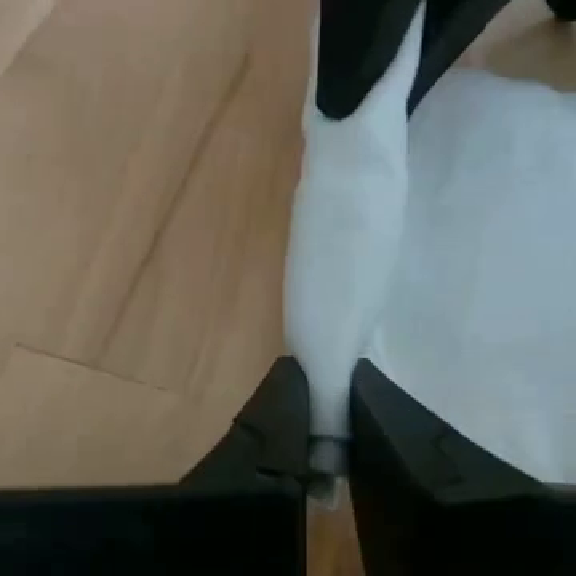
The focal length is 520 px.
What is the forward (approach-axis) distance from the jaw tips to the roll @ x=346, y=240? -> 19 millimetres
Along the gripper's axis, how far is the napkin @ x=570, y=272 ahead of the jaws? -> 33 millimetres
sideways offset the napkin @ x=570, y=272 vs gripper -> 65 millimetres right
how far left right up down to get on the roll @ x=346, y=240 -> 4 millimetres right, then 24 millimetres up
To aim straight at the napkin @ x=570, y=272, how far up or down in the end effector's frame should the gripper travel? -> 12 millimetres up
